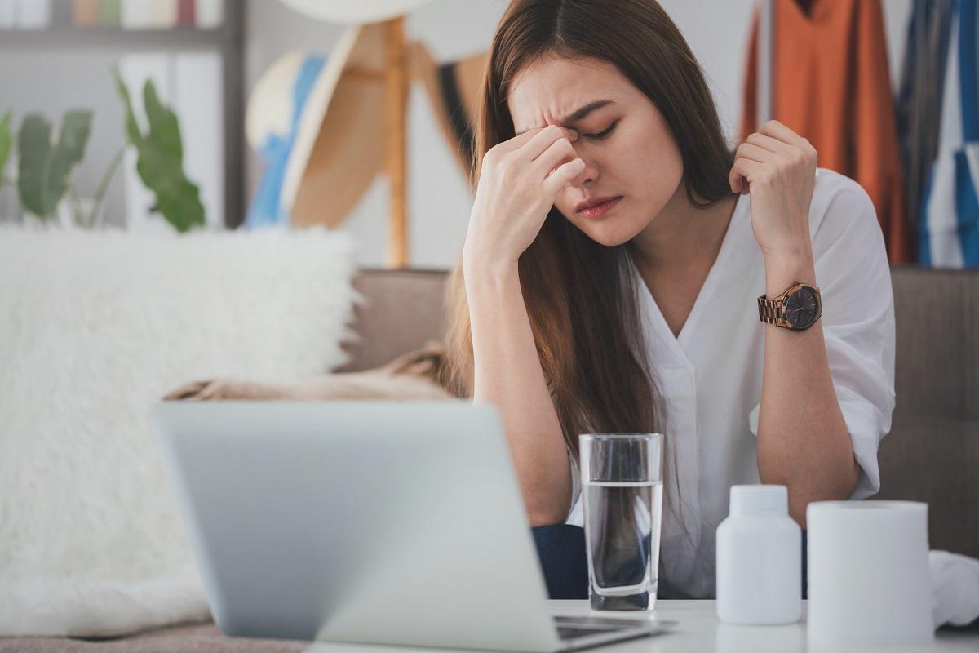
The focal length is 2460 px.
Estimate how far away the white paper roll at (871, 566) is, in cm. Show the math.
Edges: (870, 501), (870, 648)
Physical size: about 10.3 cm
Size in the image = 648 - 501 = 147 px
Distance = focal length * physical size / size in the image = 2460 * 10.3 / 147 = 172.4 cm
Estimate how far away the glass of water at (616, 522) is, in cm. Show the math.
Edges: (620, 434), (620, 611)
Physical size: about 13.5 cm
Size in the image = 611 - 434 = 177 px
Distance = focal length * physical size / size in the image = 2460 * 13.5 / 177 = 187.6 cm
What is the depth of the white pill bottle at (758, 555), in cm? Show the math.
Edges: (759, 484), (758, 625)
Physical size: about 10.3 cm
Size in the image = sqrt((759 - 758)^2 + (625 - 484)^2) = 141 px
Distance = focal length * physical size / size in the image = 2460 * 10.3 / 141 = 179.7 cm
